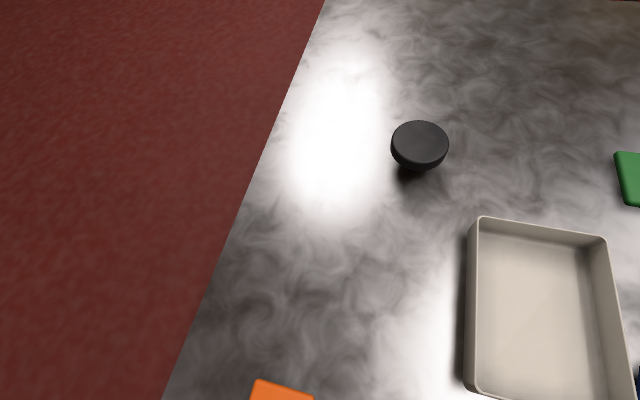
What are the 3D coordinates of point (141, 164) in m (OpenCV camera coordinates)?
(-0.948, -0.189, 1.638)

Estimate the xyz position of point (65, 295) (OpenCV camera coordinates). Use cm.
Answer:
(-109.4, 41.0, 132.5)

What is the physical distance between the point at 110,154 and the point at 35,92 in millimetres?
901

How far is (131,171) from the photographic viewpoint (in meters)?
1.621

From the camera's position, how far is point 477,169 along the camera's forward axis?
1.705ft

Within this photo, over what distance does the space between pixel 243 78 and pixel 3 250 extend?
4.887ft

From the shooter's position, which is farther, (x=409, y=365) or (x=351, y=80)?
(x=351, y=80)

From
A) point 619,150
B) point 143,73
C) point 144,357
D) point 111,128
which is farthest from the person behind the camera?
point 143,73

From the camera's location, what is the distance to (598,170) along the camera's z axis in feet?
1.635

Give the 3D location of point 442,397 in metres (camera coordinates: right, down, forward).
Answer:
(0.148, 0.239, 0.373)

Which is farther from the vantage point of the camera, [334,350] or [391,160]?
[391,160]

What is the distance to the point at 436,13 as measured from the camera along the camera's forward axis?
73.3 centimetres

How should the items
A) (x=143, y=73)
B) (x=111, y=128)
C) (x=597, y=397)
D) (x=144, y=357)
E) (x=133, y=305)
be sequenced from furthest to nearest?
(x=143, y=73), (x=111, y=128), (x=133, y=305), (x=144, y=357), (x=597, y=397)

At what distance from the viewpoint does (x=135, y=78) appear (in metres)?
1.989

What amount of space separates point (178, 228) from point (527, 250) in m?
1.375

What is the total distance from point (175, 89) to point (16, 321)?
4.563 feet

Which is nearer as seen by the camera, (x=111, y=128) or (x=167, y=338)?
(x=167, y=338)

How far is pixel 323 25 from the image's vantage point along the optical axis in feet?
2.465

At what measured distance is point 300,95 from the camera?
64.3cm

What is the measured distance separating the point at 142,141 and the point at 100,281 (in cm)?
77.8

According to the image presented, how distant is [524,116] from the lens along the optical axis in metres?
0.564

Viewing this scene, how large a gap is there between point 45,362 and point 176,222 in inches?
27.70

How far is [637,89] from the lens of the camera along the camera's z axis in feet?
1.870
